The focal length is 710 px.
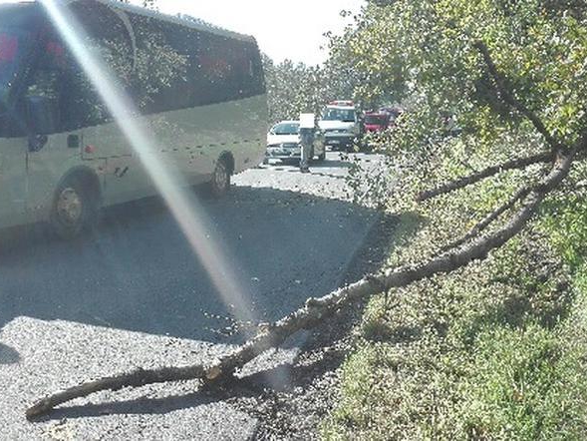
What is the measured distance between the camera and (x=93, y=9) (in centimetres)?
1003

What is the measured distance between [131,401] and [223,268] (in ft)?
12.7

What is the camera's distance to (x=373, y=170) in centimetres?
1033

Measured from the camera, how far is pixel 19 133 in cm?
837

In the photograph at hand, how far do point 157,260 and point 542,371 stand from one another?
17.8 feet

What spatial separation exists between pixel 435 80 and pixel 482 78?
56 centimetres

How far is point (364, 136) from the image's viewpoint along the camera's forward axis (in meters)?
9.72

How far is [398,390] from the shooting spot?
448 centimetres

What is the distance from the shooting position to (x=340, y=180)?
1871 centimetres

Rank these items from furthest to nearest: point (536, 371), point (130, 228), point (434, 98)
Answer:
point (130, 228)
point (434, 98)
point (536, 371)

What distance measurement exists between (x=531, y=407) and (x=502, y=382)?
294 mm

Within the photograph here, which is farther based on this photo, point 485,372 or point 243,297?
point 243,297

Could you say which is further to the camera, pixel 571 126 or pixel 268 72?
pixel 268 72

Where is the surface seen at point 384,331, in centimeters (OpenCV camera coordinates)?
(73, 90, 573)

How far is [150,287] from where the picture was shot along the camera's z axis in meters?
7.42

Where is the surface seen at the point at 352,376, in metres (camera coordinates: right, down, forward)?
(0.39, 1.05, 4.77)

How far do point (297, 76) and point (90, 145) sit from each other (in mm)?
64468

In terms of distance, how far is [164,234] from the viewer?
10.6m

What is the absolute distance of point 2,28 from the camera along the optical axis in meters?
8.71

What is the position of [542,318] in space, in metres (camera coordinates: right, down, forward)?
(1.93, 0.76, 5.50)

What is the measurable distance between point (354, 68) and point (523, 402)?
25.2 feet

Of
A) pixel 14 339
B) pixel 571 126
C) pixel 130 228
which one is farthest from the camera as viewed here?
pixel 130 228

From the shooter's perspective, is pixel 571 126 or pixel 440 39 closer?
pixel 571 126
